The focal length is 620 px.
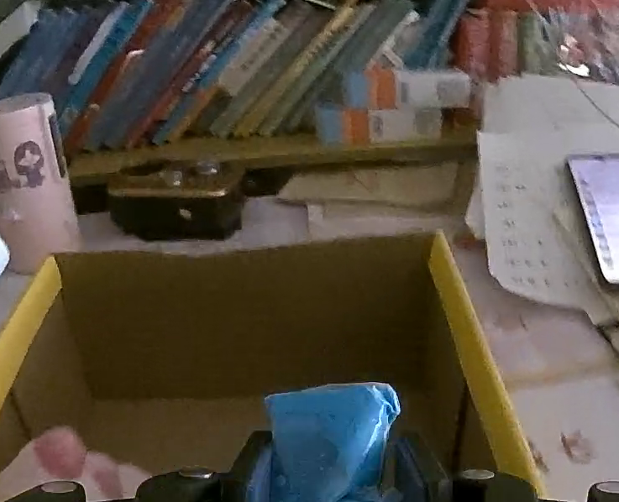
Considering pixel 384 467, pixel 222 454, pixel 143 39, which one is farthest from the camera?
pixel 143 39

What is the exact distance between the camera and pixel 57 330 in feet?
1.193

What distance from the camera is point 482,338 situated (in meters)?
0.274

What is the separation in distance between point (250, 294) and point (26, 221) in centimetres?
30.5

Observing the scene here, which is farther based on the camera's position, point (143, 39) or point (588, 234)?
point (143, 39)

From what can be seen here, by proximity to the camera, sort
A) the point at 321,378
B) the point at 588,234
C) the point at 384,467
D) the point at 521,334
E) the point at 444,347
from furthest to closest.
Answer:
the point at 588,234 → the point at 521,334 → the point at 321,378 → the point at 444,347 → the point at 384,467

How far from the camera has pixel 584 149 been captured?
57.1cm

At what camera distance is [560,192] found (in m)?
0.551

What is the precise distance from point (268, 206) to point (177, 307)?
0.320m

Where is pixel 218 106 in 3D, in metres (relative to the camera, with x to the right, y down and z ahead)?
(-0.113, -0.181, 0.763)

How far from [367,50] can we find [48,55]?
39.2cm

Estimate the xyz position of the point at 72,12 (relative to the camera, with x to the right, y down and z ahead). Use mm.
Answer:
(-286, -292, 685)

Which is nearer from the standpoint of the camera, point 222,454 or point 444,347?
point 444,347

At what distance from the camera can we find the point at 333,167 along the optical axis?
2.459 ft

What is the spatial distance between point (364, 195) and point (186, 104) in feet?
0.836

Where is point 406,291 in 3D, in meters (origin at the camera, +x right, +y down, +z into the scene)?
(0.058, 0.024, 0.376)

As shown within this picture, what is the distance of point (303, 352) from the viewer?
15.68 inches

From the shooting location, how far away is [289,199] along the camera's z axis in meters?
0.689

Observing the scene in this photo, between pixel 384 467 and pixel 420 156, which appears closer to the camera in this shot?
pixel 384 467

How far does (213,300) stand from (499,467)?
0.209m

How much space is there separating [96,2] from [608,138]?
1.971ft

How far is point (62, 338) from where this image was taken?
0.370m

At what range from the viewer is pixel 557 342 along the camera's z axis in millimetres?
451
